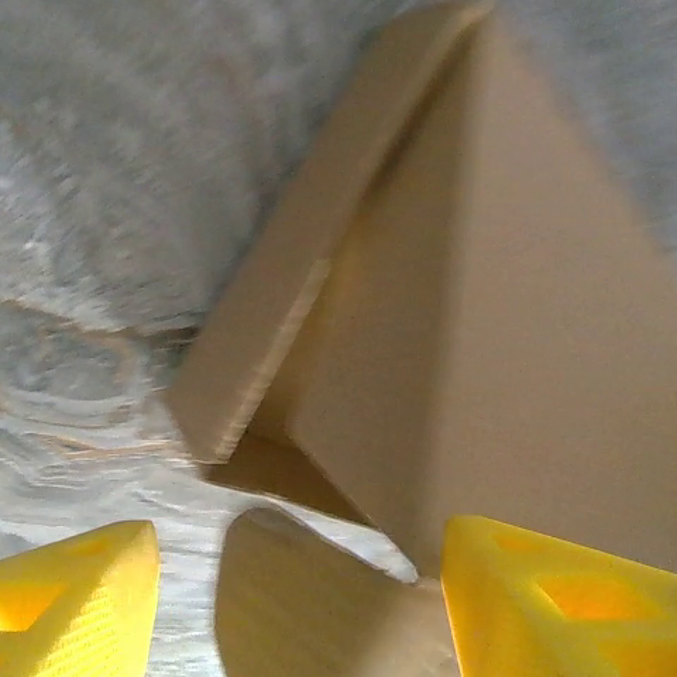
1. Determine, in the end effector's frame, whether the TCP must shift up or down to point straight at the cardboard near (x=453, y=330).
up
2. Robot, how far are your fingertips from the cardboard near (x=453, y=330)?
56mm
